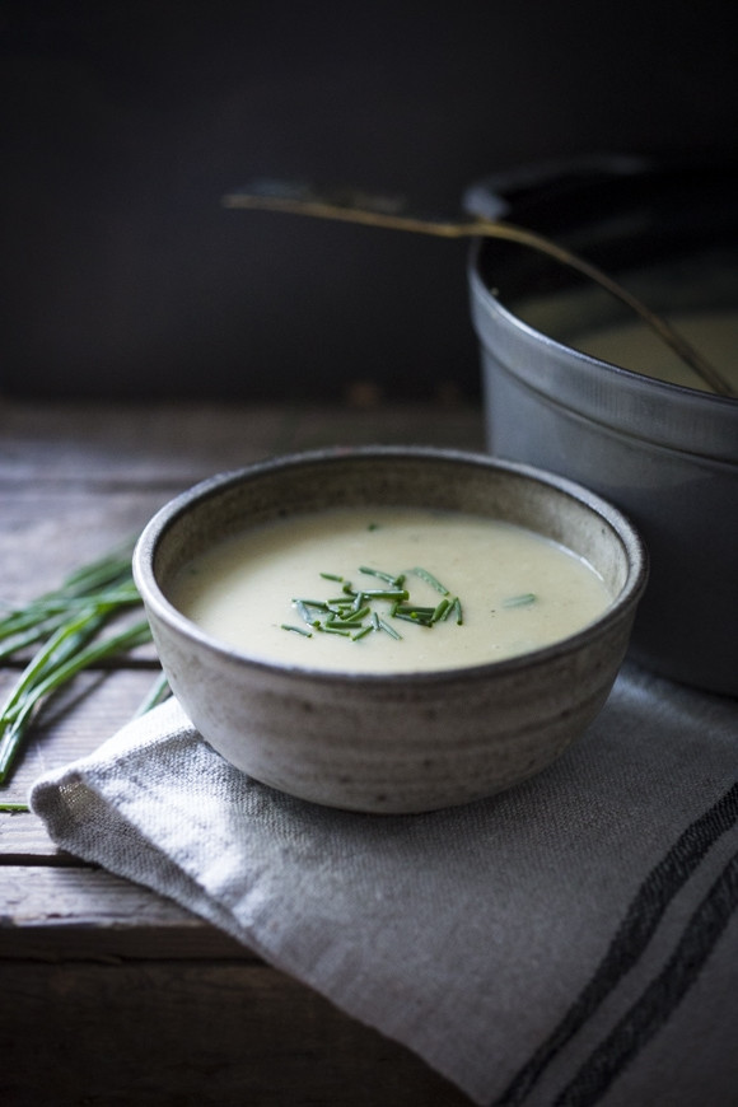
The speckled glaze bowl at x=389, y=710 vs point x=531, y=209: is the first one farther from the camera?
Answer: No
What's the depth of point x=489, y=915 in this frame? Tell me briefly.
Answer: The depth of point x=489, y=915 is 50.9 centimeters.
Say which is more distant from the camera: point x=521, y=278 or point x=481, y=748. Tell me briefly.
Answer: Out of point x=521, y=278 and point x=481, y=748, the one further from the camera is point x=521, y=278.
